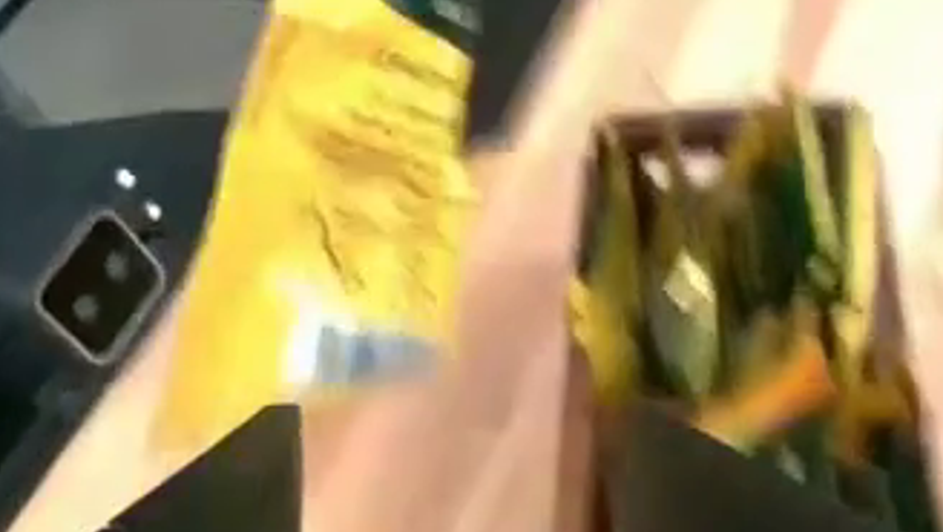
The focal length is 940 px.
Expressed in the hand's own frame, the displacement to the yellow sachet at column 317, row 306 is 1.9 centimetres to the left, 1.3 centimetres up and 1.5 centimetres forward.
